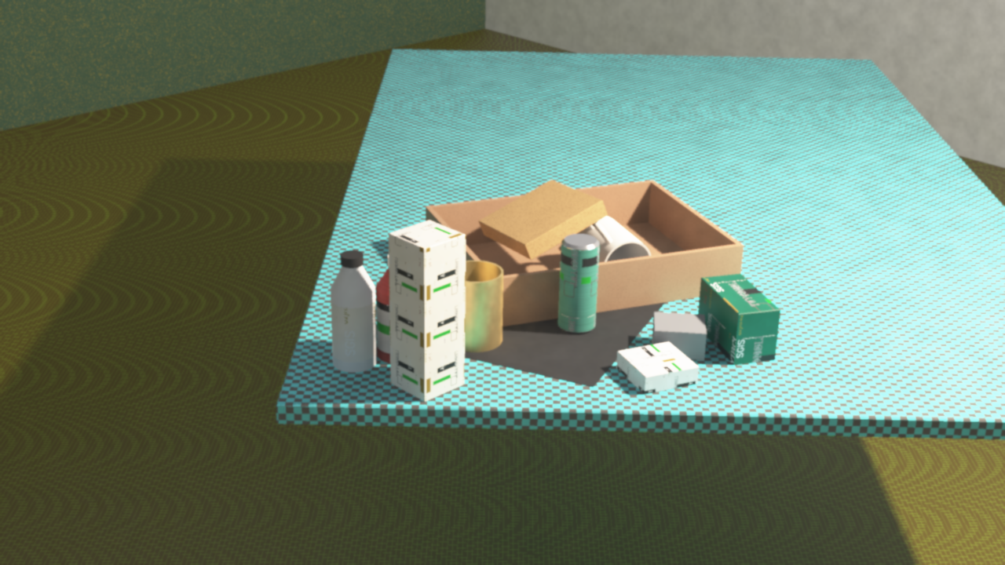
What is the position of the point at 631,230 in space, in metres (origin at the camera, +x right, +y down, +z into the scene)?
(0.215, -0.087, 2.287)

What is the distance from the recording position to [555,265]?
7.037 feet

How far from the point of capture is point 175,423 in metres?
3.001

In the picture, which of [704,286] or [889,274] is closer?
[704,286]

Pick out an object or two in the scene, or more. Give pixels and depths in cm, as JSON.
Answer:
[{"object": "box", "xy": [427, 309], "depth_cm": 169.8}]

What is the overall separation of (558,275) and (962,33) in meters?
3.197

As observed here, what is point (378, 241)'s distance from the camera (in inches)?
87.86

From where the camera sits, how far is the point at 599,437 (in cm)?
298.3

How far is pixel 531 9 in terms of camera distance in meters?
6.092

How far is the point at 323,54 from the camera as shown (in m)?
5.727

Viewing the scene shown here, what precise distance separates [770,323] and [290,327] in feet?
6.010

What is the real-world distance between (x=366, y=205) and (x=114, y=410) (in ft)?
3.302

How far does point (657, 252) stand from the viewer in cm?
220.3

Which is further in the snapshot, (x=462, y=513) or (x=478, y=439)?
(x=478, y=439)

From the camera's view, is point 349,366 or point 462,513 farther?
point 462,513

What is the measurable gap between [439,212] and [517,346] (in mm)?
363

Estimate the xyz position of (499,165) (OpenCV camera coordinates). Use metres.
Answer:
(-0.005, -0.221, 2.585)

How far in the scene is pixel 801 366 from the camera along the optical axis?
6.092 ft
